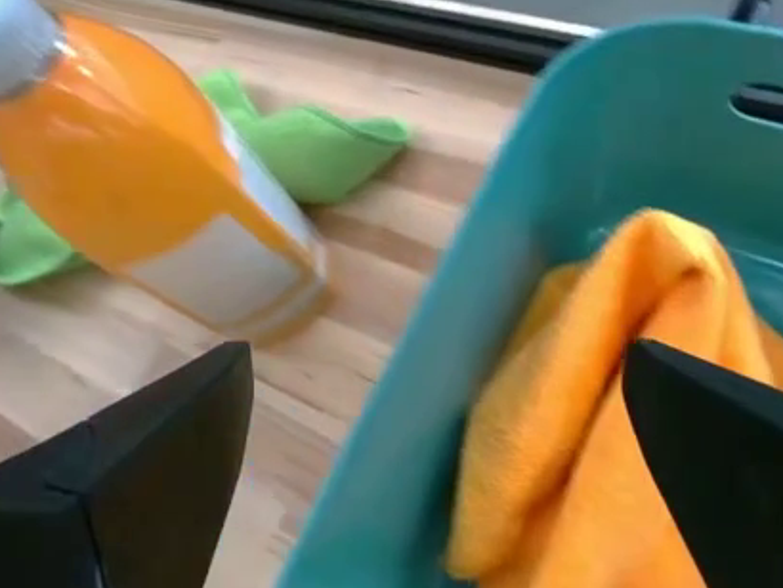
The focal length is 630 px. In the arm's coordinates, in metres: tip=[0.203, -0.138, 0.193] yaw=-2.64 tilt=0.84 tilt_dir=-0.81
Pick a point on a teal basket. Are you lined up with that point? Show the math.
Teal basket: at (604, 203)
Spot straight below the gripper: (520, 469)
Error right in the image ≈ 0.048 m
Error up in the image ≈ 0.129 m
Image right, in the arm's axes = (cos(yaw), sin(yaw)) = (cos(-2.64), sin(-2.64)) = (-0.877, -0.481)
Image up, in the arm's axes = (-sin(yaw), cos(yaw)) = (0.481, -0.877)
Move = error right × image right + error up × image up = 0.048 × (-0.877, -0.481) + 0.129 × (0.481, -0.877) = (0.020, -0.136) m
New position = tip + move = (0.203, -0.138) + (0.020, -0.136) = (0.223, -0.274) m
Length of the move = √(0.020² + (-0.136)²) = 0.137 m
Lined up (within 0.02 m)? 0.137 ≥ 0.02, so no
